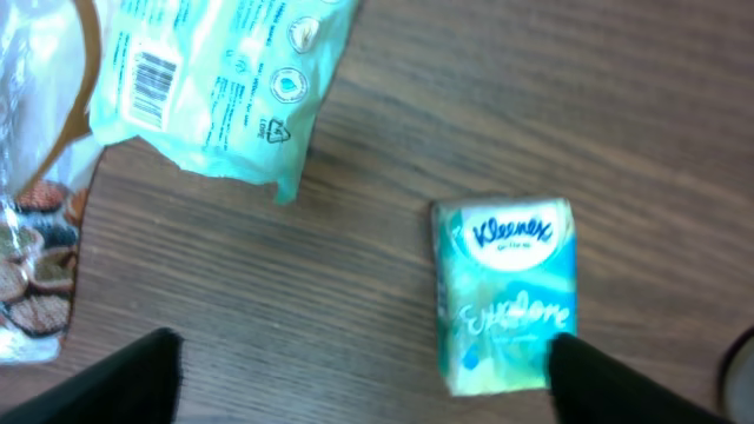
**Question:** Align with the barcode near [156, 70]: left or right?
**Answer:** Left.

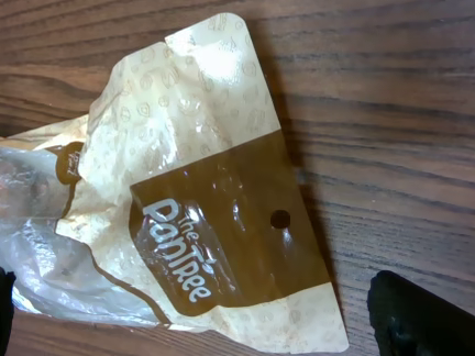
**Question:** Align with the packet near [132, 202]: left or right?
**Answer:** Left.

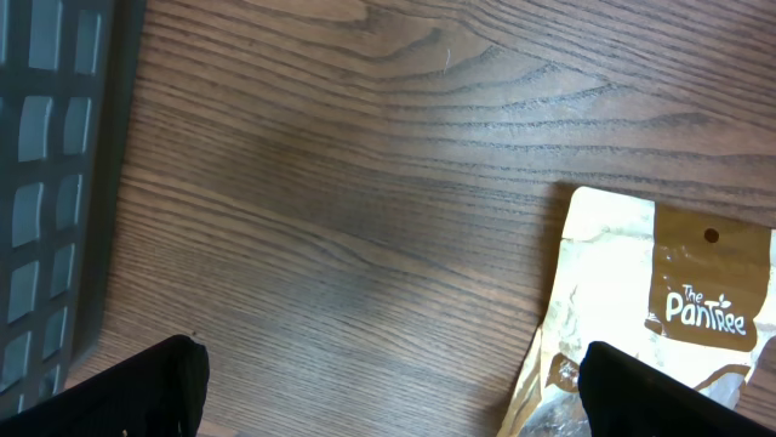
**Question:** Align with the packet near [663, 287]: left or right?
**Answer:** Right.

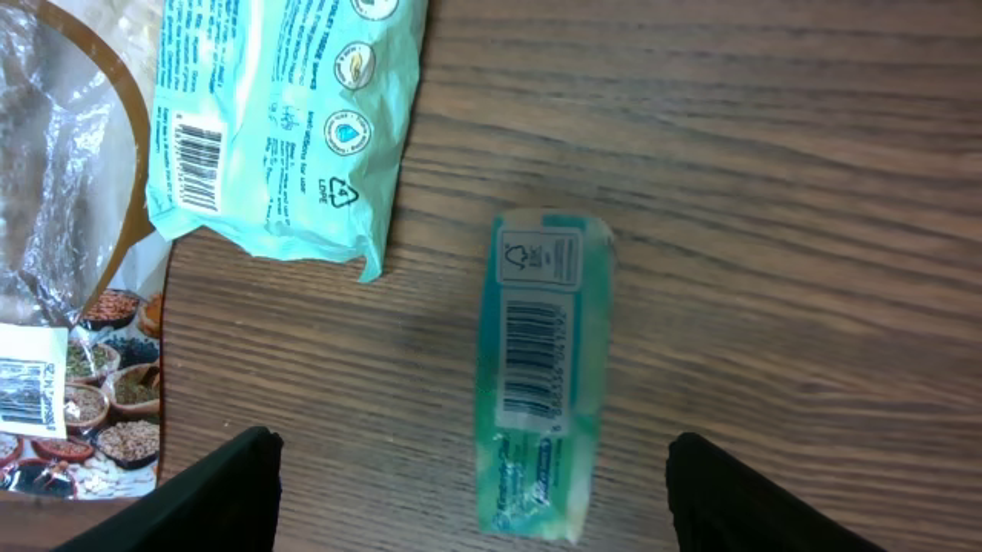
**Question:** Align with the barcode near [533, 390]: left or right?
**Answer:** Right.

